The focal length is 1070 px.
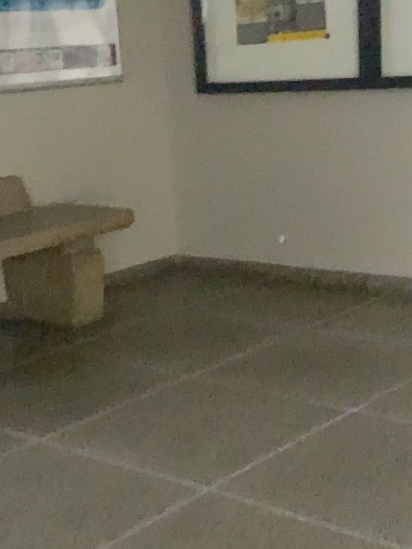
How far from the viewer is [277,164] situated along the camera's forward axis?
4.95 m

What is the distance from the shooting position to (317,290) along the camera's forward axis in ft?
15.7

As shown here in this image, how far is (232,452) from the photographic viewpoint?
10.0 feet

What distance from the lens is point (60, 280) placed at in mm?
4397

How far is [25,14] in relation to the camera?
15.4ft

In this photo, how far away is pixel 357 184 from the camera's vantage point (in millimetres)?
4700

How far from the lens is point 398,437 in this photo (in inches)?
121

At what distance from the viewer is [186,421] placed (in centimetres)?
332

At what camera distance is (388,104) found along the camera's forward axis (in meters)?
4.52
